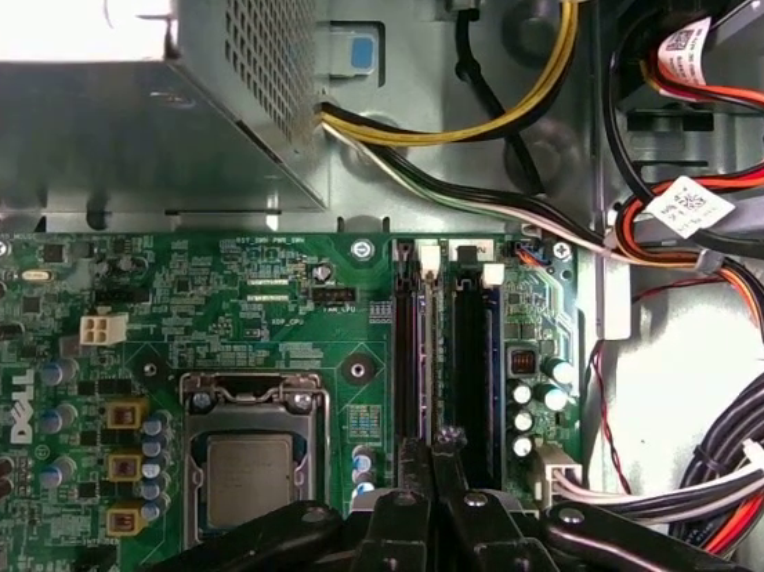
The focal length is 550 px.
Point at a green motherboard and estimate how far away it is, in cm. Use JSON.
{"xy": [259, 310], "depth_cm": 19.9}
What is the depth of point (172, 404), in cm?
19.7
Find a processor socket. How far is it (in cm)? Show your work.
Position in the image: (246, 474)
Edges: (183, 459), (330, 455)
Size in pixels = √((330 - 183)² + (459 - 455)²) = 147 px
True size ≈ 5.1 cm
Depth = focal length × true size / size in pixels = 550 × 5.1 / 147 = 19.1 cm
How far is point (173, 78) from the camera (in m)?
0.065
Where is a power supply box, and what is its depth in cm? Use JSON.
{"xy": [93, 46], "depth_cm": 5.9}
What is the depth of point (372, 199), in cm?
21.1
